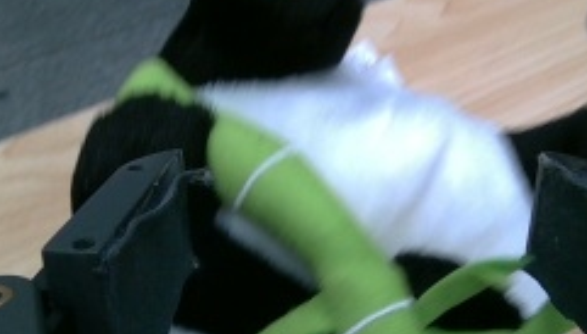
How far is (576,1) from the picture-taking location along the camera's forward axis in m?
0.318

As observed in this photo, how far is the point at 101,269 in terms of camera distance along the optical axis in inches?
2.53

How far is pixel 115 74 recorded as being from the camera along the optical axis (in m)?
1.103

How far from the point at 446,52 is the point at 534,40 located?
0.054 m

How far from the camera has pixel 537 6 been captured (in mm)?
314

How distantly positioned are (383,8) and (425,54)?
40 mm

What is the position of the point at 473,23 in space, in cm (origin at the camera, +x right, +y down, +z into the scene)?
(10.4, -8.3, 30.4)

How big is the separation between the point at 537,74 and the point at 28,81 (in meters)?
1.048

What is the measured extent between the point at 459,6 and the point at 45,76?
991 millimetres

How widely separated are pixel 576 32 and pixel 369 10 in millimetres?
121

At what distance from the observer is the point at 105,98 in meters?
1.072

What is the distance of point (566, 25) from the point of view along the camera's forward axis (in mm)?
306

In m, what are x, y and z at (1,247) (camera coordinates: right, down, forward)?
(-0.123, 0.034, 0.224)

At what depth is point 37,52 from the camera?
1121 millimetres

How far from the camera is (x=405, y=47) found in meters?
0.292

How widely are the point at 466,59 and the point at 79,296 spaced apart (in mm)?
266

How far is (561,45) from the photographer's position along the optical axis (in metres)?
0.299

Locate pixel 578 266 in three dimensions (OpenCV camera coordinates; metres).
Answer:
(0.046, 0.016, 0.083)
